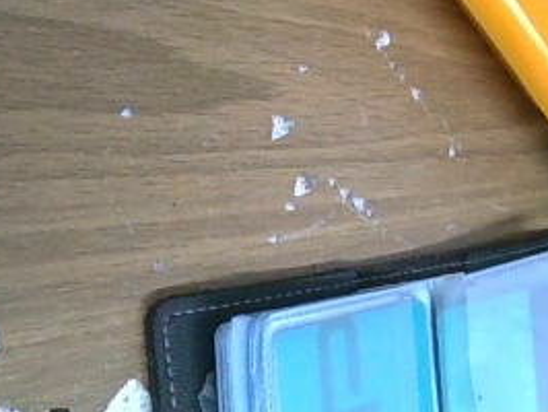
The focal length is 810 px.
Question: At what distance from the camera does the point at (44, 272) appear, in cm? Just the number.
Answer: 15.2

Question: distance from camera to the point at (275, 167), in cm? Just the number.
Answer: 18.8

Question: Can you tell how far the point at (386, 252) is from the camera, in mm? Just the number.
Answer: 212

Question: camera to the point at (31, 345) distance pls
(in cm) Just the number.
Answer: 14.9

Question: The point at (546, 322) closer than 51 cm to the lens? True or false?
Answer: true

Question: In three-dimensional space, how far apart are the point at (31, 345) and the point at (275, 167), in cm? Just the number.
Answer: 6.8

